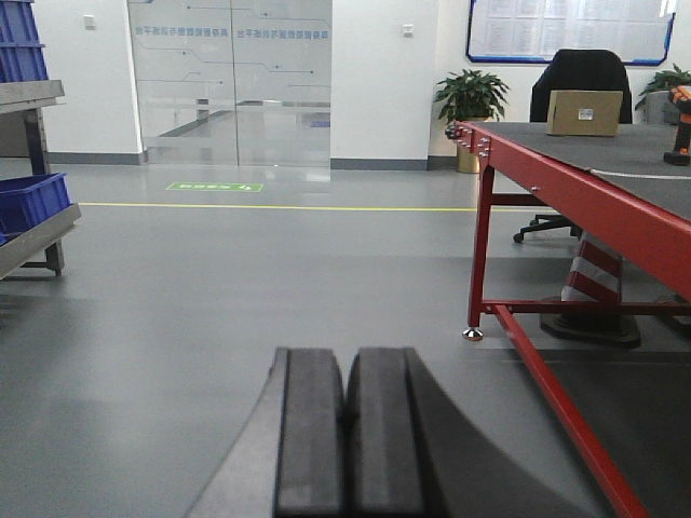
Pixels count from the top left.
Estimate how far the black chair @ (583, 70) lies from point (599, 108) in the physical scene. approximately 4.8 feet
Estimate the camera's range to the black chair @ (583, 70). approximately 10.2 feet
For the log: distance between point (479, 245) and point (390, 328)? approximately 1.5 feet
please estimate depth for point (341, 403) approximately 0.3 feet
Checking: how far is point (325, 299) from point (433, 288)? approximately 1.7 feet
From the camera, how far is point (325, 299)? approximately 7.6 feet
Work out which of point (599, 108) and point (433, 288) is closer to the camera. point (599, 108)
